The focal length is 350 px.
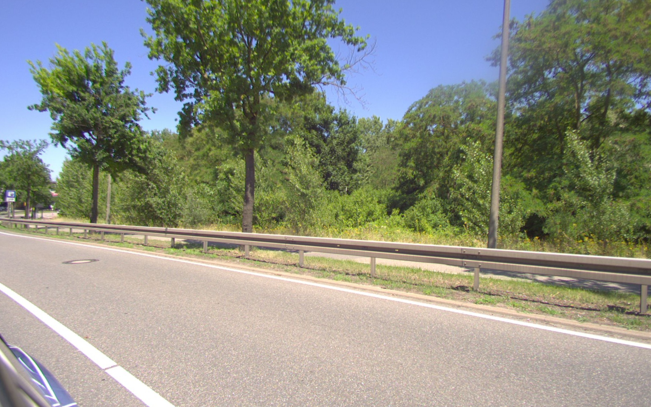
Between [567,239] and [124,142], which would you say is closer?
[567,239]

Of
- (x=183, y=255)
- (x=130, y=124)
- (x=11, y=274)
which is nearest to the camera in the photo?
(x=11, y=274)

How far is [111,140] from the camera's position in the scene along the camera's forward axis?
58.8 ft

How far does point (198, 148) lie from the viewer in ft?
113

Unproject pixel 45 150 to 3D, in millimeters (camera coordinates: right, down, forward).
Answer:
(-20470, -3793, 25121)

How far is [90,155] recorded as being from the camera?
17124mm

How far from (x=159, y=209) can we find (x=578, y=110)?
2501cm

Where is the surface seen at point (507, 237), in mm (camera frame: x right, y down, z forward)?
(5490, 1006, 10647)

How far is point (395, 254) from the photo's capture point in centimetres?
619

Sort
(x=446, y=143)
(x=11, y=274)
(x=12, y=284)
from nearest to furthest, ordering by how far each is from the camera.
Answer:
(x=12, y=284)
(x=11, y=274)
(x=446, y=143)

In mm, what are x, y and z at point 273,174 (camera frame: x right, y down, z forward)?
(-3359, -1814, 22479)

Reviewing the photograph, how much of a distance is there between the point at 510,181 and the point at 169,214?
2188 cm

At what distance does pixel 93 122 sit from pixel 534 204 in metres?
20.4

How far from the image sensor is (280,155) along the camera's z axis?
2848 centimetres

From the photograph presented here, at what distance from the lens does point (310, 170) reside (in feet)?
60.2

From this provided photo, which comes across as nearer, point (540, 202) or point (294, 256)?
point (294, 256)

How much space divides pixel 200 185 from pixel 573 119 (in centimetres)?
2546

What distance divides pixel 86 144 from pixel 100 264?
9.95 m

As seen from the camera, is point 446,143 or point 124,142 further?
point 446,143

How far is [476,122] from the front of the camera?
18825 mm

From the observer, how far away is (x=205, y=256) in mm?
9586

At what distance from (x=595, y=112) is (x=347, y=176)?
697 inches

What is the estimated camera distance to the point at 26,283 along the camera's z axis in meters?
6.85
